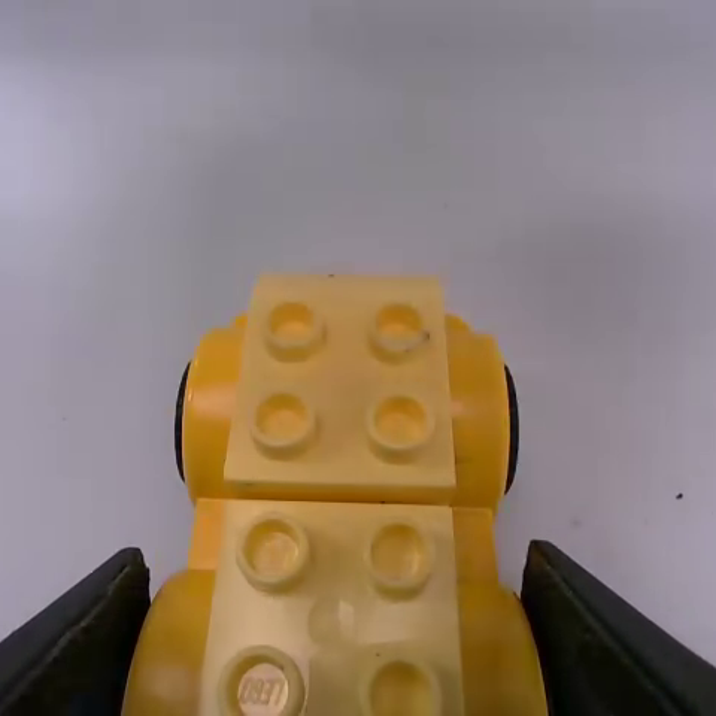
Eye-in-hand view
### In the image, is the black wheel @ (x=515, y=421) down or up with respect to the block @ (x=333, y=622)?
up

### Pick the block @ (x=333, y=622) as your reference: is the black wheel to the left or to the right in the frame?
right

